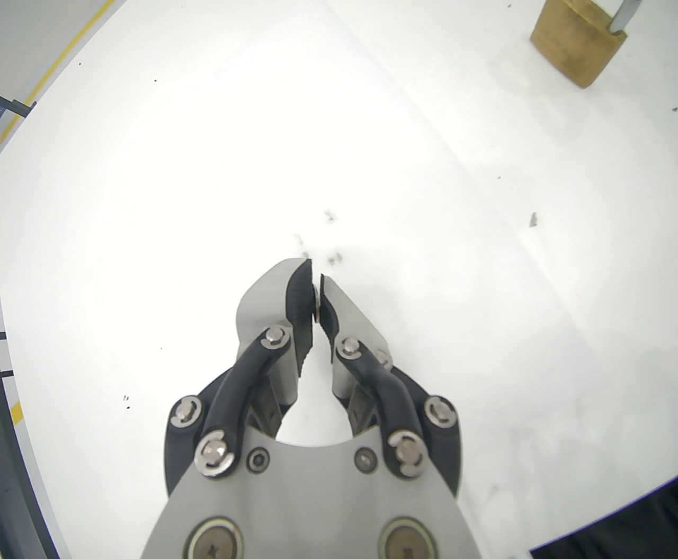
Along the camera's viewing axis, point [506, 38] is 14.0 cm out.
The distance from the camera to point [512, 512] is 12.0 cm.
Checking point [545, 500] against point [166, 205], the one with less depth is point [545, 500].
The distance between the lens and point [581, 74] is 12.1 cm.
